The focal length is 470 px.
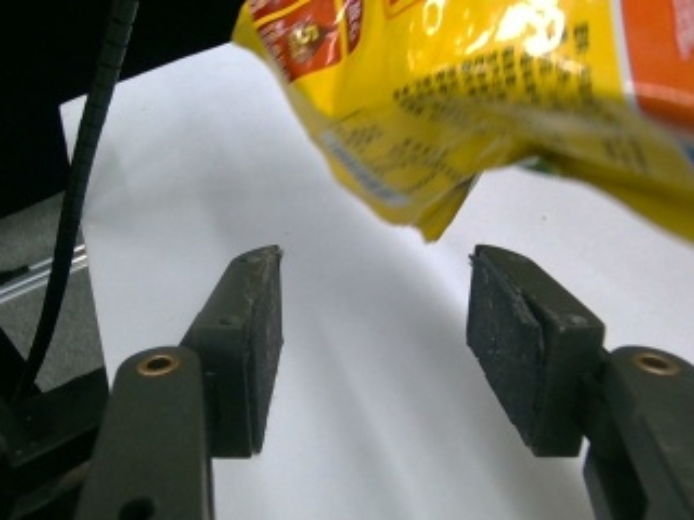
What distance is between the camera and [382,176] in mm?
120

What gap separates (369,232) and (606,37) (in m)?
0.18

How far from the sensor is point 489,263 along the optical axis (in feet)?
0.31

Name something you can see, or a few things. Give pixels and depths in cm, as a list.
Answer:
- pouch (486, 98): 8.8 cm
- sheet (369, 367): 20.0 cm

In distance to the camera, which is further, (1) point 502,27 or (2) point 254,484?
(2) point 254,484

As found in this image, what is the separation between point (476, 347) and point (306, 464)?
0.345 ft

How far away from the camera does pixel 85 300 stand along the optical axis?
107.5 centimetres

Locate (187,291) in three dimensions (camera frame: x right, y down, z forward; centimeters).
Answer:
(-8.1, 1.6, 23.8)

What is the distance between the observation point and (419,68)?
3.67 inches

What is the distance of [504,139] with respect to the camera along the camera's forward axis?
103mm

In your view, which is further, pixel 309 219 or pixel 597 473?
pixel 309 219

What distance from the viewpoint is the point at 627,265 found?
21.5 centimetres

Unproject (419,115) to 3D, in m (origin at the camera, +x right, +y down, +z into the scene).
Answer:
(0.015, -0.031, 0.101)

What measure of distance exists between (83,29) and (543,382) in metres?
1.01

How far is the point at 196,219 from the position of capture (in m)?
0.27

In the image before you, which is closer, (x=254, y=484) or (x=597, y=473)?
(x=597, y=473)

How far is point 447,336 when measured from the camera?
0.671ft

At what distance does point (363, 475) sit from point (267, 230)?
0.14 metres
